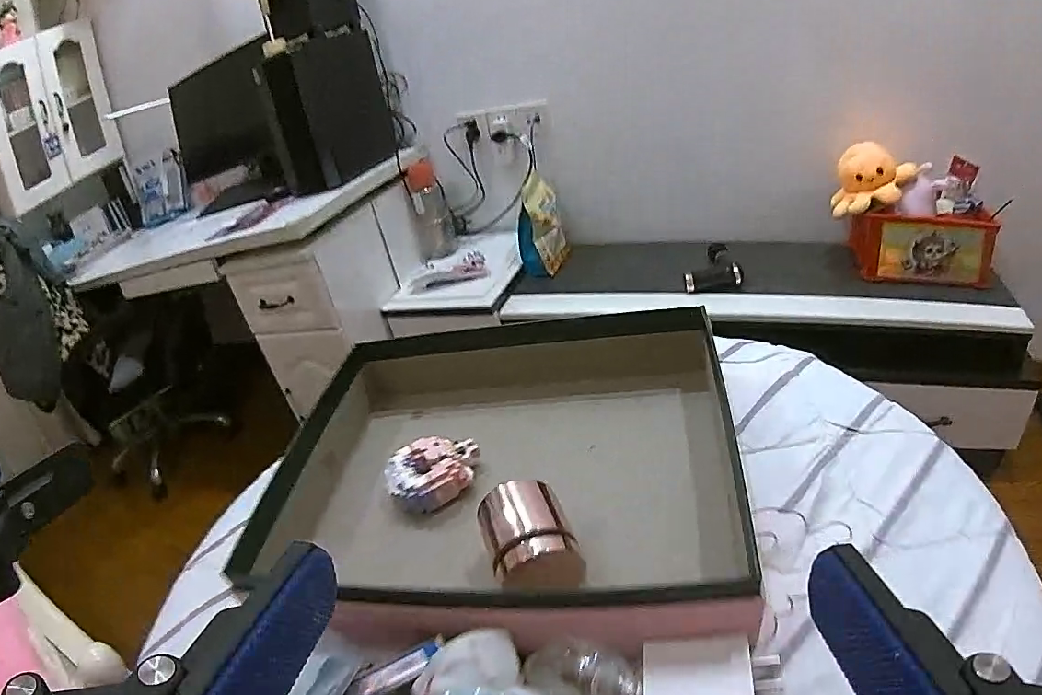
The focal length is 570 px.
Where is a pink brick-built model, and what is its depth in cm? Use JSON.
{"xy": [433, 472], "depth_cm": 34.6}
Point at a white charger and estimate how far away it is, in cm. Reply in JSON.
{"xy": [695, 679], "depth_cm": 22.1}
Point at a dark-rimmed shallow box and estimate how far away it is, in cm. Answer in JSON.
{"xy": [723, 440], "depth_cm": 30.8}
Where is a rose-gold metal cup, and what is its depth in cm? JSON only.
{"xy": [529, 527], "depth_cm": 27.7}
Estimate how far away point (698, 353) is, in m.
0.408
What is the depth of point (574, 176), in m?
1.363
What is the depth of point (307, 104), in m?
1.056
